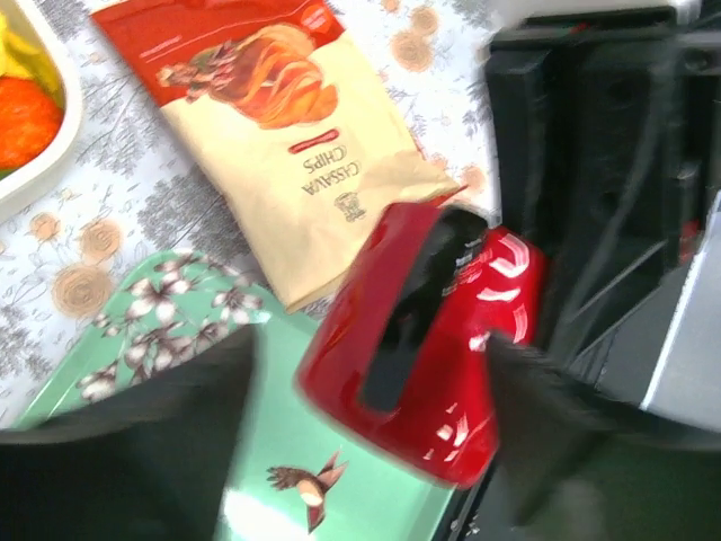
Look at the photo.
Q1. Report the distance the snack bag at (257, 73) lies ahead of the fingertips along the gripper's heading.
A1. 30.1 cm.

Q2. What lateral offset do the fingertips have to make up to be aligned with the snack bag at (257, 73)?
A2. I'd say 9.4 cm left.

